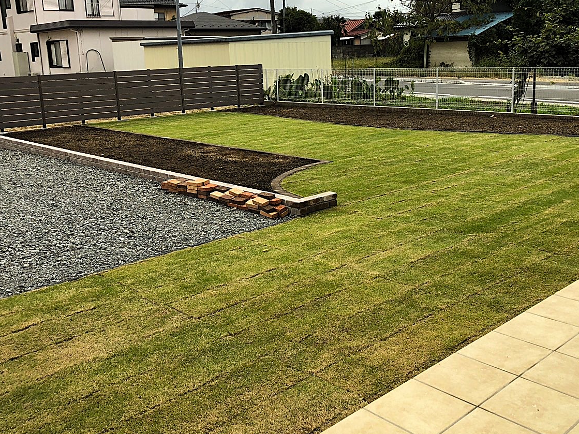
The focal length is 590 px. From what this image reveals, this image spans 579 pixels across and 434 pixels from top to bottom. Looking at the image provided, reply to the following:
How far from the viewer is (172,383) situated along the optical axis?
3.53 metres

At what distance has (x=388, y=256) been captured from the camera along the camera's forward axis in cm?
544

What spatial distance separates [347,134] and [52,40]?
20.3m

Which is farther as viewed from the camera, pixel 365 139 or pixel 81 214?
pixel 365 139

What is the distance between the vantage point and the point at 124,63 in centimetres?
2538

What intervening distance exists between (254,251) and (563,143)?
7.79m

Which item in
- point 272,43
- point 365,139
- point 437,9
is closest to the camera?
point 365,139

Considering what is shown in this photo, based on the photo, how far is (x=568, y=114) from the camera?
1433 cm

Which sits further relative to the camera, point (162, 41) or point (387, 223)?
point (162, 41)

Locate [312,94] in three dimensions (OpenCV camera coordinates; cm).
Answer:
(81, -433, 2060)

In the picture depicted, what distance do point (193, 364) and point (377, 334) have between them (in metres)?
1.23

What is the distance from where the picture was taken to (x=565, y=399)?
311 cm

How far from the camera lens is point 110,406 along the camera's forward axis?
3.32 meters

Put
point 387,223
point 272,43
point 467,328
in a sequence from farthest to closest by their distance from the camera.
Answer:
1. point 272,43
2. point 387,223
3. point 467,328

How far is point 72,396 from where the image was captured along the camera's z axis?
11.3 ft

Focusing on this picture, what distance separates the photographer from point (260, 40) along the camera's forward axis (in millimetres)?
22061

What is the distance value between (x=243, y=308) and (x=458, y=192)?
4169 millimetres

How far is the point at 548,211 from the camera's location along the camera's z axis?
658 cm

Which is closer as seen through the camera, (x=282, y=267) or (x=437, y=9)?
(x=282, y=267)

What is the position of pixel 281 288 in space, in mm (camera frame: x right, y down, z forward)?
(-62, 586, 4841)

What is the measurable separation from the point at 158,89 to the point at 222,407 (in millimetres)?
16806

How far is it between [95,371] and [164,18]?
4557 centimetres

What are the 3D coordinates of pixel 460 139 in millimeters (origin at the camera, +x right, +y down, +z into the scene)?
(3546, -1607, 11988)
